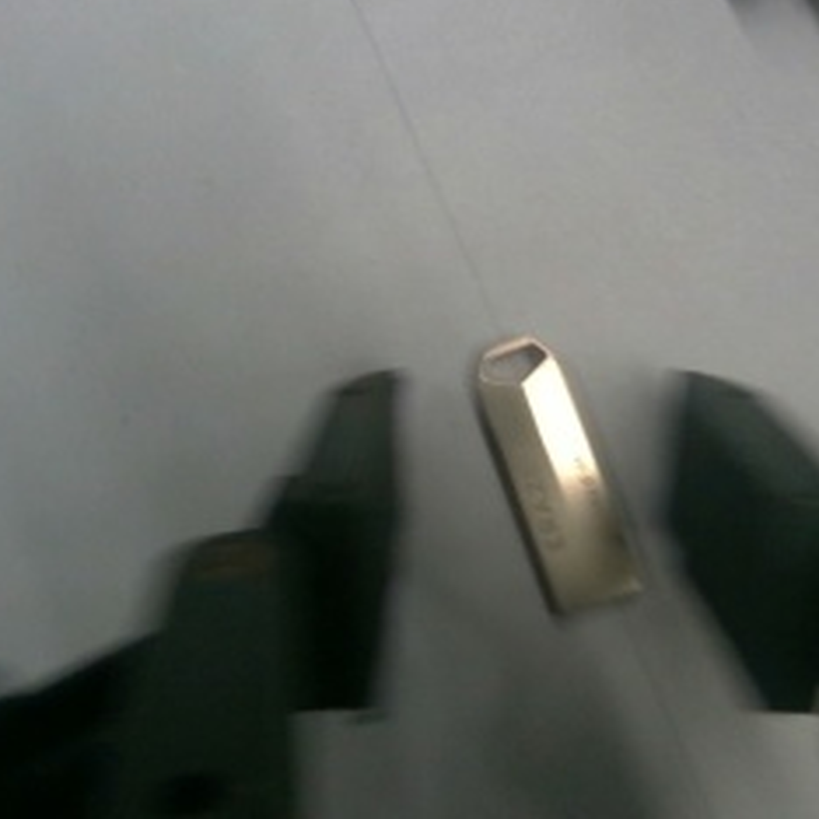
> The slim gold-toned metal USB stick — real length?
4.0 cm.
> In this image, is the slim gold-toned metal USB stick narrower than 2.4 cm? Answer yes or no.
Yes.
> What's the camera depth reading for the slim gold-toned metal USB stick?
10.8 cm.
